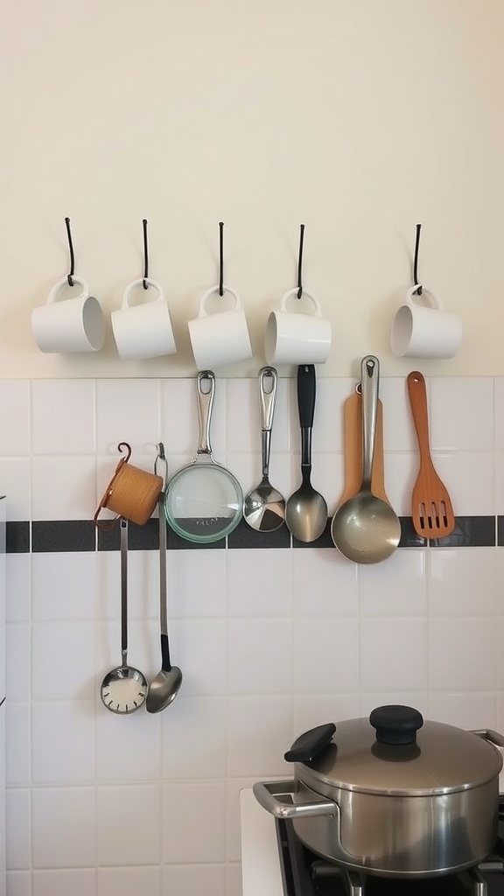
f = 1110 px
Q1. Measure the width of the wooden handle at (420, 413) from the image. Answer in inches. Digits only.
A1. 0.9

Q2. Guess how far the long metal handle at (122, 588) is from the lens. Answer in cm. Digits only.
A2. 155.1

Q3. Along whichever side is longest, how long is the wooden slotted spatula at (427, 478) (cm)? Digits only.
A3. 24.3

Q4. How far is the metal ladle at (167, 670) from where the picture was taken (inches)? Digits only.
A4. 61.4

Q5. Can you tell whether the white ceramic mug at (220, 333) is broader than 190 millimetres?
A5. No.

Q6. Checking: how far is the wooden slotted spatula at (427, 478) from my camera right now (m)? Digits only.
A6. 1.597

